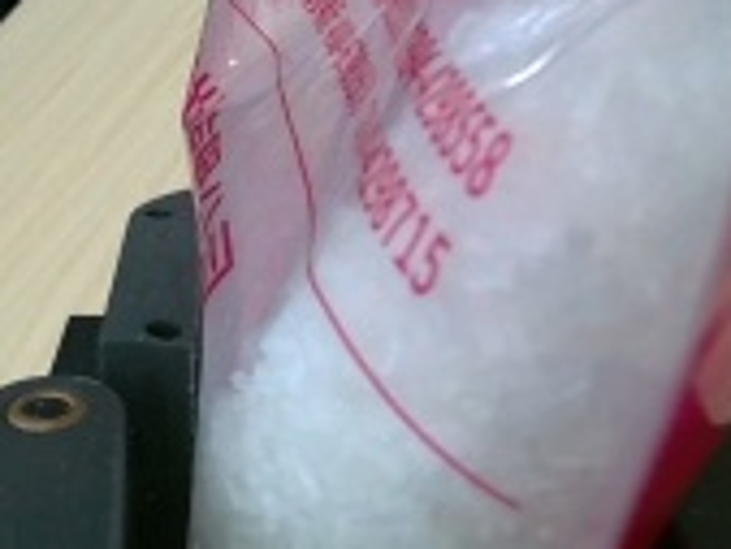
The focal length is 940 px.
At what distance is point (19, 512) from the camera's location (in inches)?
2.45

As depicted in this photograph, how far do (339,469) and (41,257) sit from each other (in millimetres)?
303

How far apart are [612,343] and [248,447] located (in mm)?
28

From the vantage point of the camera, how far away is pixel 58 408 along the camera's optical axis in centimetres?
7.5

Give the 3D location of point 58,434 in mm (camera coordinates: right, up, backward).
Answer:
(-24, -13, -71)

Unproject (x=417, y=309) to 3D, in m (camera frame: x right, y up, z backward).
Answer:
(0.003, -0.002, -0.061)

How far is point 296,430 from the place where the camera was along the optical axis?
0.07 meters

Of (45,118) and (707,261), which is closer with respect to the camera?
(707,261)

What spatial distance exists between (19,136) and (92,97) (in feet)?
0.14

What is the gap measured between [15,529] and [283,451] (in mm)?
19

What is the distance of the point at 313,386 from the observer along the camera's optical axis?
0.07 metres

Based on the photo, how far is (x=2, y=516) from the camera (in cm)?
6.2

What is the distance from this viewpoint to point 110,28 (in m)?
0.42

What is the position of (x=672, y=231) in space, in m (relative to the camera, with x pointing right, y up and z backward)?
(0.017, 0.002, -0.054)

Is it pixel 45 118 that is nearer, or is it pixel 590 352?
pixel 590 352

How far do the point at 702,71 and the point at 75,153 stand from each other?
35.3 centimetres

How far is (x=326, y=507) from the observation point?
6.5 centimetres

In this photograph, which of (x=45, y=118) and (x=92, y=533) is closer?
(x=92, y=533)

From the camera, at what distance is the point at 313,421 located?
0.07 meters

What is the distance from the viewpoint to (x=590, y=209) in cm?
5.5
